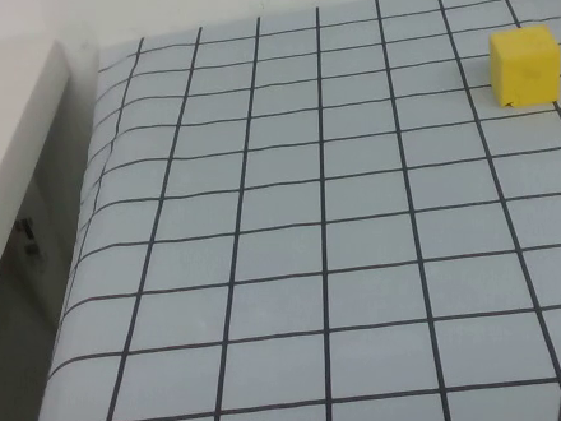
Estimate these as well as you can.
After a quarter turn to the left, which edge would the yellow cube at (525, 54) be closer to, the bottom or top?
Top.
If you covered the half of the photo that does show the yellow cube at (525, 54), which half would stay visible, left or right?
Left.
